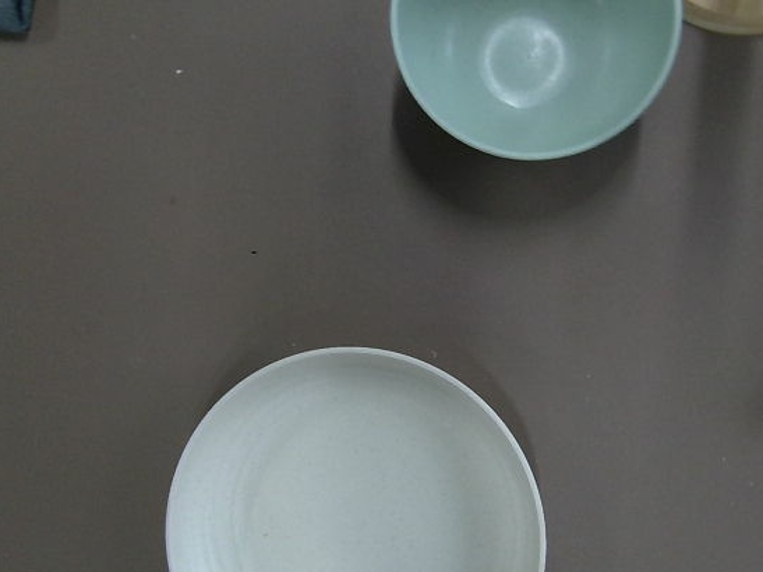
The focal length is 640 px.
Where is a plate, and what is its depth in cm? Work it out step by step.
Pixel: (352, 488)
Edge pixels: (172, 486), (536, 486)
Size in the image = 536 - 172 = 364 px
Physical size: about 19.0 cm
Depth = focal length * physical size / size in the image = 640 * 19.0 / 364 = 33.4 cm
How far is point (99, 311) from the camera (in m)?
0.373
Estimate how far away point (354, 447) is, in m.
0.356
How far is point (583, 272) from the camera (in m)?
0.352
